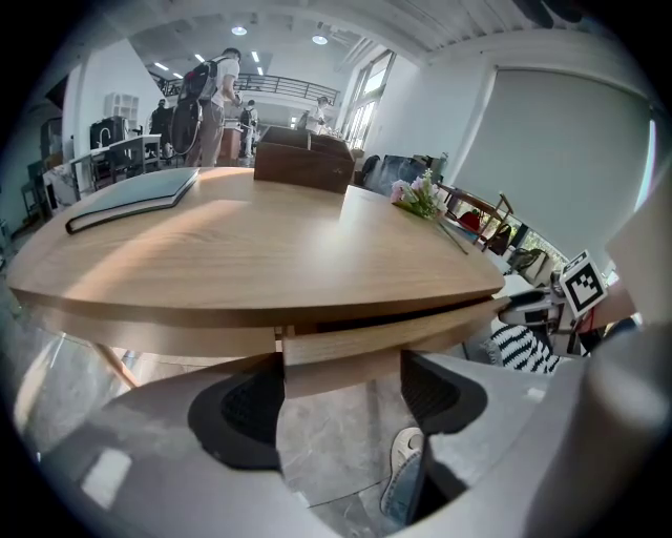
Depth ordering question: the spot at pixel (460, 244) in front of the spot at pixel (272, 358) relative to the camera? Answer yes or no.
No
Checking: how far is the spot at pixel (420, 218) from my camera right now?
Approximately 0.384 m
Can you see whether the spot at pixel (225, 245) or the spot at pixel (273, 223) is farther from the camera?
The spot at pixel (273, 223)
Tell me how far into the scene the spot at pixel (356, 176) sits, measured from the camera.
Approximately 2.538 m
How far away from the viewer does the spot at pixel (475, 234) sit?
Approximately 1.061 m
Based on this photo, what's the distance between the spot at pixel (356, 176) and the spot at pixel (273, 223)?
Approximately 2.968 m
